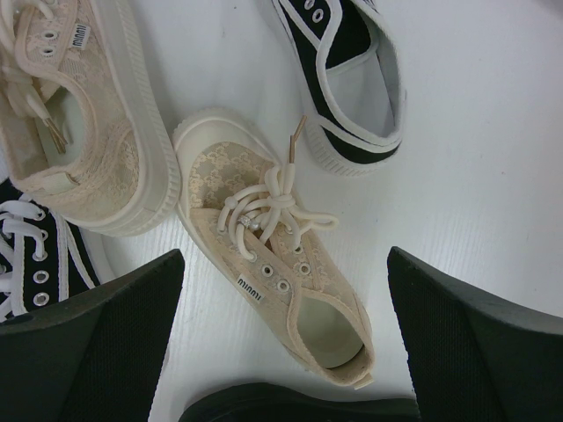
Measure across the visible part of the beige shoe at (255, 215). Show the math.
Actual span: about 22.3 cm
Edges: (180, 125), (373, 356)
Apparent span = sqrt((373 - 180)^2 + (356 - 125)^2) = 301 px
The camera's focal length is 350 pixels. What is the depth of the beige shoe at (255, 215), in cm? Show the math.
Depth = focal length * actual span / apparent span = 350 * 22.3 / 301 = 25.9 cm
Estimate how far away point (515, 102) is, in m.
0.340
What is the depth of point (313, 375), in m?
0.333
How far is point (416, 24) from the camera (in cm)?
32.1
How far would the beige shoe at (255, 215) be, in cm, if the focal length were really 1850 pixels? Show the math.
Depth = focal length * actual span / apparent span = 1850 * 22.3 / 301 = 137.1 cm
